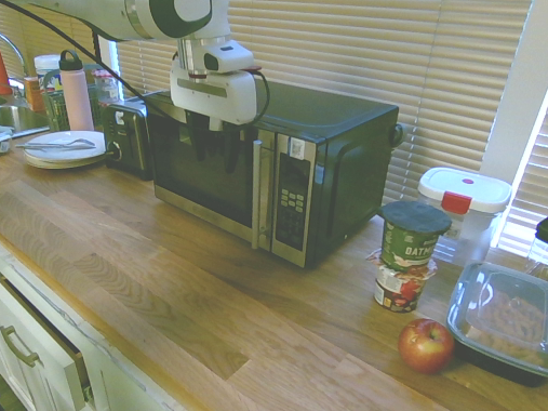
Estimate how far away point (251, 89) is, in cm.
64.7
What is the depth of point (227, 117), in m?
0.676
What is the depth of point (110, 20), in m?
0.597
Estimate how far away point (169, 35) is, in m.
0.574
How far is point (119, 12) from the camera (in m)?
0.578
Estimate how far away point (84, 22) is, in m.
0.615
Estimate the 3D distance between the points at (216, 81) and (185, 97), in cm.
10.7
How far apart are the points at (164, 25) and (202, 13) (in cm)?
6.0
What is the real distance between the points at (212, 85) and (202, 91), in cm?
2.8
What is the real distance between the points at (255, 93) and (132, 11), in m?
0.205
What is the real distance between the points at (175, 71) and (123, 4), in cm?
18.6
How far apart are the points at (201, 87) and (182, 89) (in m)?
0.059
